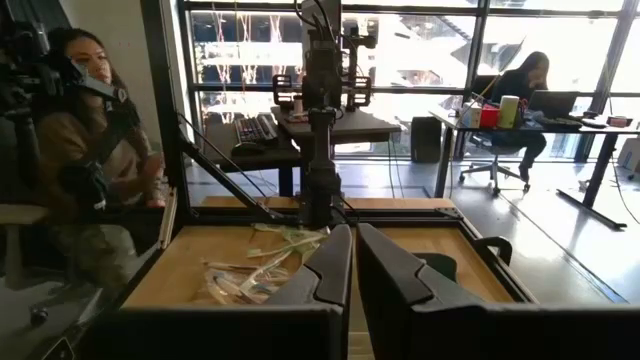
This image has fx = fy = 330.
Need the closer of the spot at (569, 163) and the spot at (116, 226) to the camera.

spot at (116, 226)

Need the closer of the spot at (522, 99) and the seated person at (85, 150) to the camera.

seated person at (85, 150)

Need the closer of the spot at (495, 87) and the spot at (204, 218) to the camera.

spot at (204, 218)

Need the closer of the spot at (532, 74) and the spot at (182, 277) to the camera.

spot at (182, 277)

Work out how far the seated person at (85, 150) is from the spot at (532, 74). Measure in centimetres.

301

